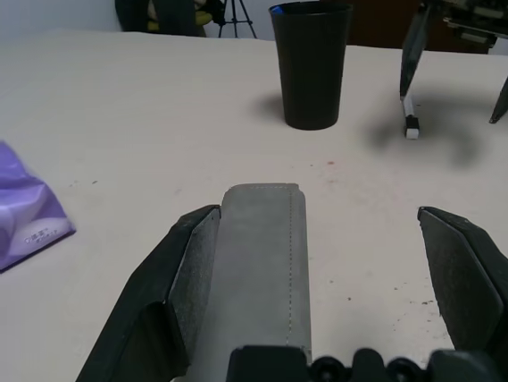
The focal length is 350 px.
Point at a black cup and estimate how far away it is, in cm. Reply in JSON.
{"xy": [312, 29], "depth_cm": 30.5}
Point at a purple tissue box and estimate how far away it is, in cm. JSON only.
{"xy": [34, 221], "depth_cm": 22.5}
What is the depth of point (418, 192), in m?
0.273
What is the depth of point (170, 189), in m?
0.294
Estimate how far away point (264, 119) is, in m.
0.399
